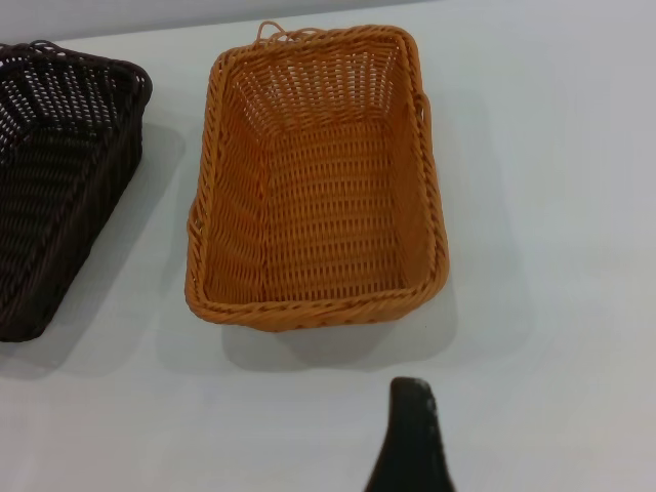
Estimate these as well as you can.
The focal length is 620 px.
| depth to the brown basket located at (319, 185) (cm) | 59 |
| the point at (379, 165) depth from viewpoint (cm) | 59 |
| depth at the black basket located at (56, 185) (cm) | 64 |
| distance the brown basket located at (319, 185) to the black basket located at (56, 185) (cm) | 27 |
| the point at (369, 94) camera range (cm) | 61 |
